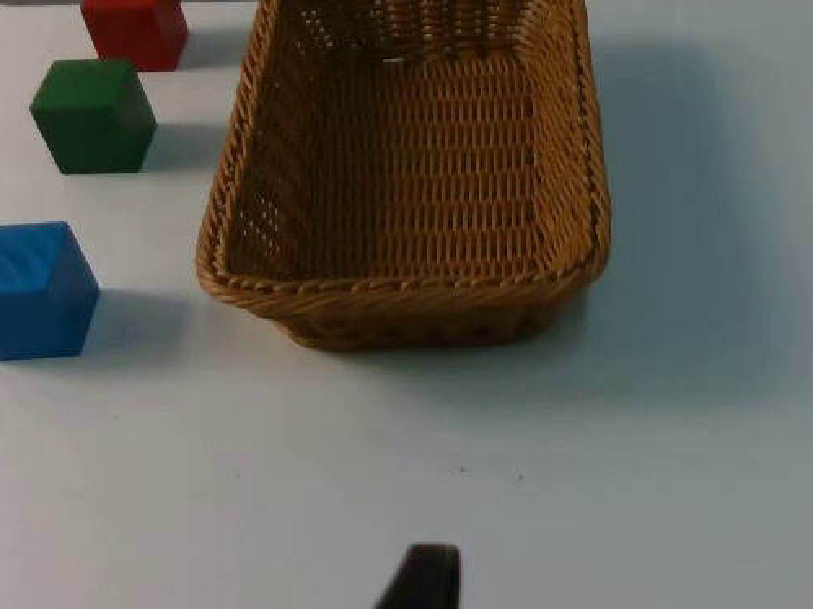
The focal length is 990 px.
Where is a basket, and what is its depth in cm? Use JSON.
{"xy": [413, 142], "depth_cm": 61.6}
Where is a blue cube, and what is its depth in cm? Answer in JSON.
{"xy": [33, 289], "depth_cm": 48.5}
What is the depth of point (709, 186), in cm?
58.8
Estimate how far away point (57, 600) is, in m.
0.430
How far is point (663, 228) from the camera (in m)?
0.565
